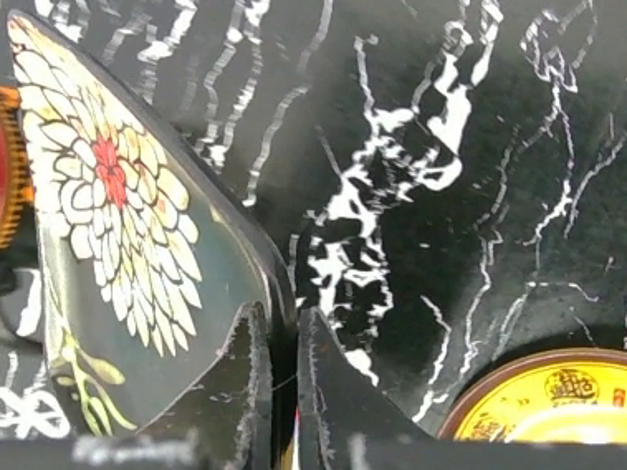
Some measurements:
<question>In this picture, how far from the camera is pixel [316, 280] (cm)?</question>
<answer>About 35.6 centimeters</answer>
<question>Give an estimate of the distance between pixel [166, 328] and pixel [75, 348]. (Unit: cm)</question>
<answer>About 6.9 centimeters</answer>
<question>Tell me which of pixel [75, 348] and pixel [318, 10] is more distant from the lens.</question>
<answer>Pixel [318, 10]</answer>
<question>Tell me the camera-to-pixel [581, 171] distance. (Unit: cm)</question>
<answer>About 29.4 centimeters</answer>
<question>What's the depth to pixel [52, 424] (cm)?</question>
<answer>About 45.2 centimeters</answer>
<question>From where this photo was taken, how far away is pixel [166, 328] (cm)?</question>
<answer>About 19.8 centimeters</answer>
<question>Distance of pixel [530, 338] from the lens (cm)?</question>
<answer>About 30.5 centimeters</answer>
